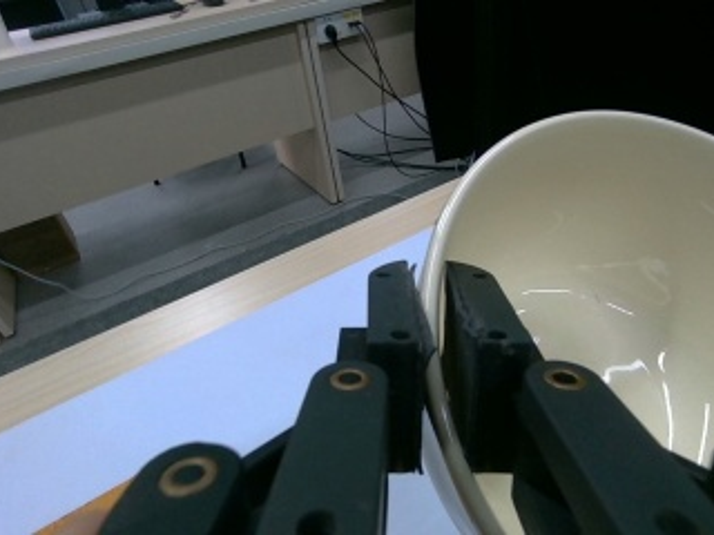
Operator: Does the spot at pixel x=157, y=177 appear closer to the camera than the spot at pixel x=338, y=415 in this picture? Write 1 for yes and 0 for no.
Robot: 0
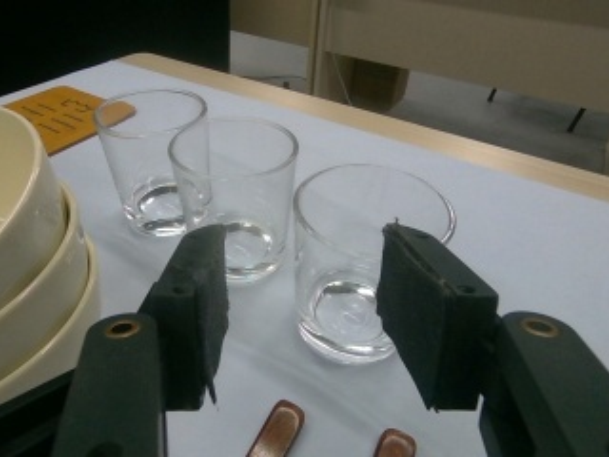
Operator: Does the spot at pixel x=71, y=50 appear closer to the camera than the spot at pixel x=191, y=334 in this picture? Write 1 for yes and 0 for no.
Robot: 0
